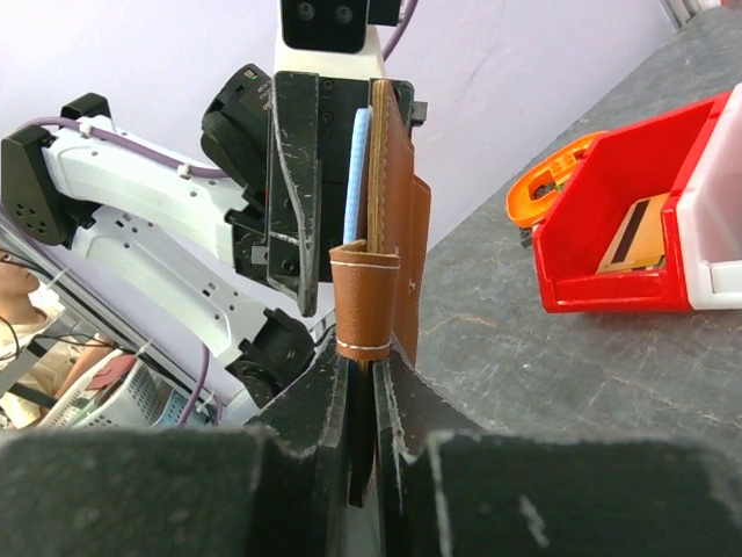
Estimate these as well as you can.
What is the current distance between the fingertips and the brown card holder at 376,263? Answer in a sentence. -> Measured at the fingertips, my distance to the brown card holder is 1.6 inches.
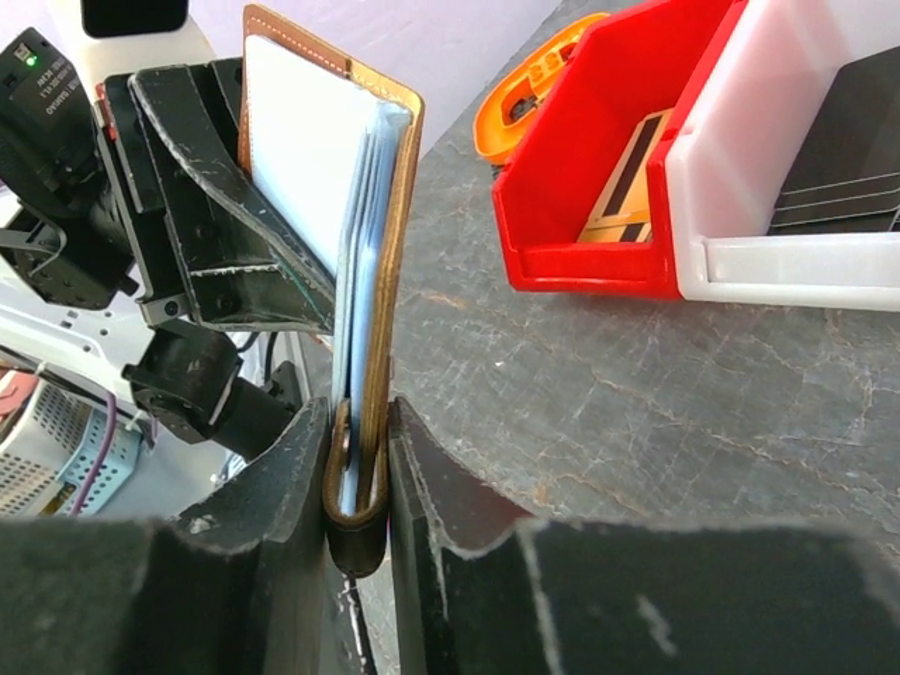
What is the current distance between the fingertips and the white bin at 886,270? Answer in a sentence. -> Measured at the fingertips, my distance to the white bin at 886,270 is 8.1 inches.
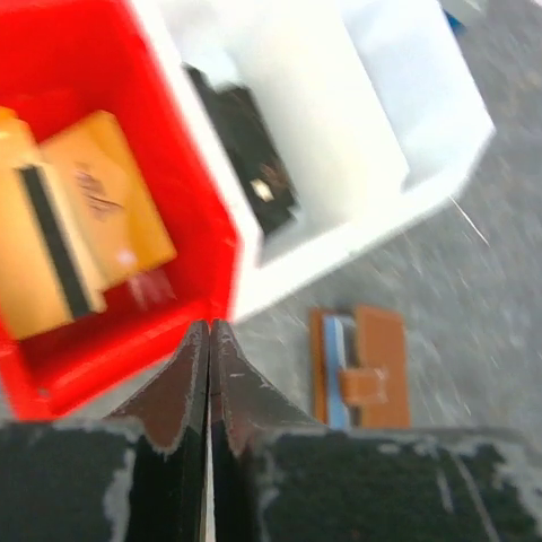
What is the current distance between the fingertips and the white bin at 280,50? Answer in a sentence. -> Measured at the fingertips, my distance to the white bin at 280,50 is 9.2 inches.
